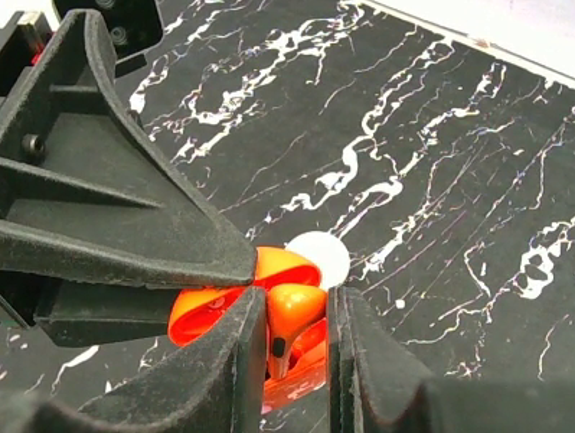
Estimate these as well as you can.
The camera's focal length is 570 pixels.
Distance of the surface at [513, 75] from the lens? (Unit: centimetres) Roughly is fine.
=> 50 centimetres
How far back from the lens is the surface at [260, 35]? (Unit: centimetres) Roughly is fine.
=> 59 centimetres
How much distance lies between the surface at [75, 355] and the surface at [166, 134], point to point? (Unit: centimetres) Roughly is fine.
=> 21 centimetres
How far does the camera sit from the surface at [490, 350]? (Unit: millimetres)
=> 359 millimetres
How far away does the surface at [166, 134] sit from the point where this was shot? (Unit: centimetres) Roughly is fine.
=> 52 centimetres
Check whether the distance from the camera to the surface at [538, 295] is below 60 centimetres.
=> Yes
